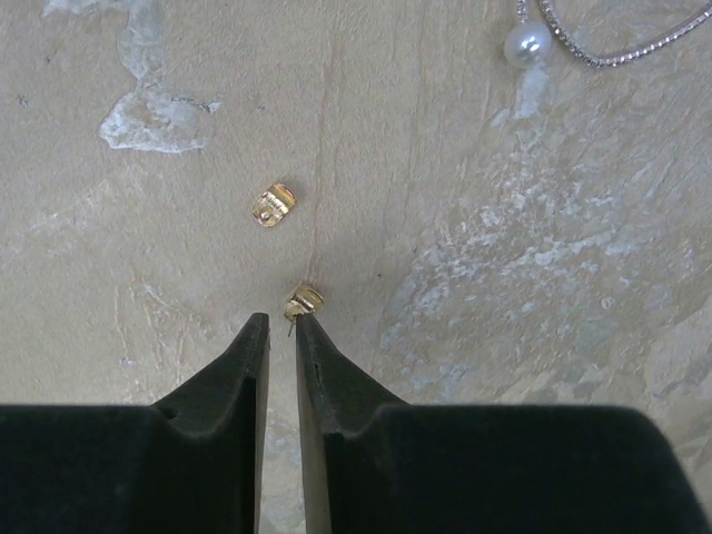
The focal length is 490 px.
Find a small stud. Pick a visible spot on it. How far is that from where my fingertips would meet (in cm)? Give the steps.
Where the fingertips would meet: at (281, 324), depth ≈ 15.0 cm
Small stud: at (276, 200), depth ≈ 15.1 cm
Ahead = object depth - fingertip depth = 15.1 - 15.0 = 0.1 cm
Right of the fingertips ≈ -0.2 cm
Down from the fingertips ≈ -3.8 cm
Total distance = √(ahead² + right² + down²) = √(0.1² + (-0.2)² + (-3.8)²) = 3.8 cm
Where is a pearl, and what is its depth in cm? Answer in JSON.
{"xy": [528, 41], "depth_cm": 12.7}
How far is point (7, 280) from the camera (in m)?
0.165
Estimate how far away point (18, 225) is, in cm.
15.9
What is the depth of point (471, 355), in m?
0.171
